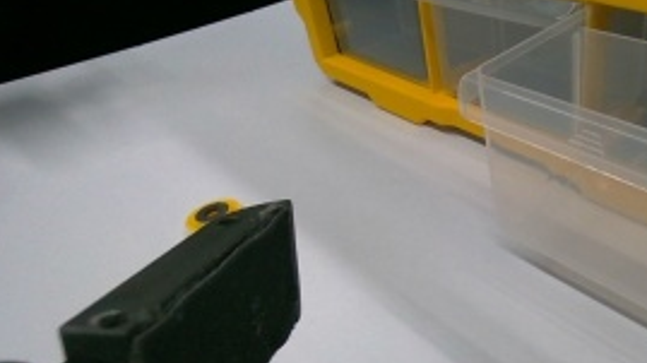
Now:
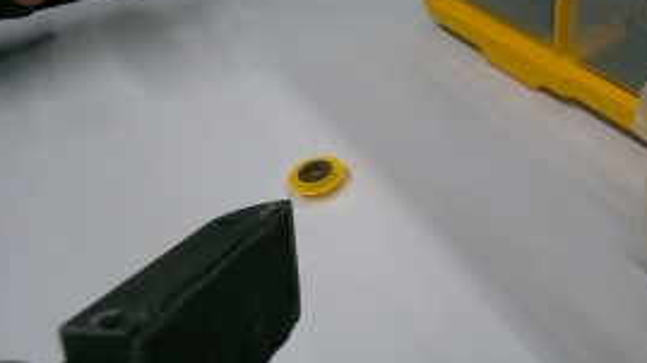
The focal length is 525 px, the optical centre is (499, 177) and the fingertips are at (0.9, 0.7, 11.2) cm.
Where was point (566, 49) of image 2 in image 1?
[441, 84]
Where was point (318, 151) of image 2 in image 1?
[215, 196]
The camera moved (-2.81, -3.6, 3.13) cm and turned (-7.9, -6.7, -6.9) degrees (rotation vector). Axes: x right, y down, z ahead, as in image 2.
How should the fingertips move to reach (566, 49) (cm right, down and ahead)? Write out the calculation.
Match in image 1: (441, 84)
Lens distortion: small
With the camera's turn undone = (441, 84) rotated by (7.9, 6.7, 6.9) degrees = (518, 5)
Parallax in x = 518 − 566 = -48 px
Pixels from centre = 518 − 499 = 19 px
Depth = (focal length × move right − pixels from centre × move ahead) / parallax = (525 × (-2.81) − 19 × 3.13) / (-48) = (-1475.25 − 59.47) / (-48) = -1534.72 / (-48) = 32.0 cm
Right of the camera = (x − centre x) × depth / focal length = (566 − 499) × 32.0 / 525 = 4.1 cm
Down from the camera = (y − centre y) × depth / focal length = (49 − 177) × 32.0 / 525 = -7.8 cm
Offset = (right, down, depth) − fingertips = (4.1, -7.8, 32.0) − (0.9, 0.7, 11.2) = (3.2, -8.5, 20.8) cm
Between the fingers? no
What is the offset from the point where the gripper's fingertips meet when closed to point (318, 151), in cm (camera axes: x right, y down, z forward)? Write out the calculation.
Match in image 1: (215, 196)
Lens distortion: small
With the camera's turn undone = (215, 196) rotated by (7.9, 6.7, 6.9) degrees = (292, 95)
Parallax in y = 95 − 151 = -56 px
Pixels from centre = 95 − 177 = -82 px
Depth = (focal length × move down − pixels from centre × move ahead) / parallax = (525 × (-3.6) − (-82) × 3.13) / (-56) = (-1890 − (-256.66)) / (-56) = -1633.34 / (-56) = 29.2 cm
Right of the camera = (x − centre x) × depth / focal length = (318 − 499) × 29.2 / 525 = -10.1 cm
Down from the camera = (y − centre y) × depth / focal length = (151 − 177) × 29.2 / 525 = -1.4 cm
Offset = (right, down, depth) − fingertips = (-10.1, -1.4, 29.2) − (0.9, 0.7, 11.2) = (-11.0, -2.1, 18.0) cm
Between the fingers? no
